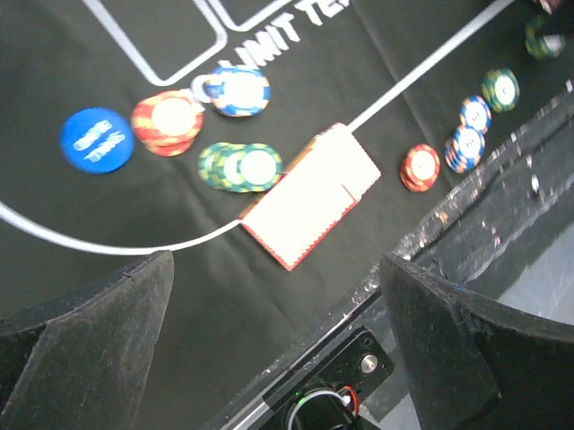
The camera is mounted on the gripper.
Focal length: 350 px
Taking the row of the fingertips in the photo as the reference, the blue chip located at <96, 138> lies above it.
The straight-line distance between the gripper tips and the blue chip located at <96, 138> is 198 millimeters.
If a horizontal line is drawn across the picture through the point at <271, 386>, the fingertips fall above it.
